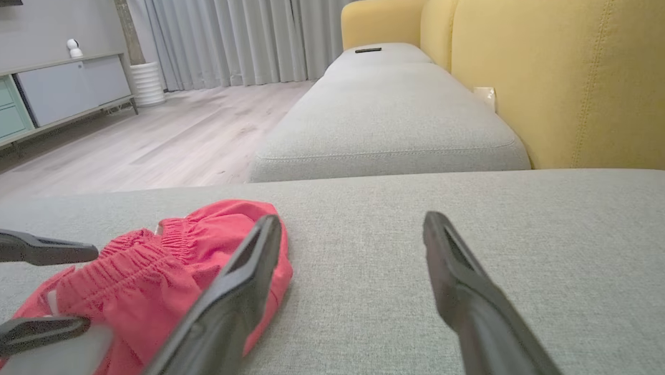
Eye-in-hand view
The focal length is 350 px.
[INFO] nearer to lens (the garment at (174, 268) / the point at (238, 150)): The garment at (174, 268)
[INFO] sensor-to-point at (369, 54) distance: 192.3 centimetres
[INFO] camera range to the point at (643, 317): 20.9 centimetres
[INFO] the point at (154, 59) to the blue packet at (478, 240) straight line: No blue packet visible
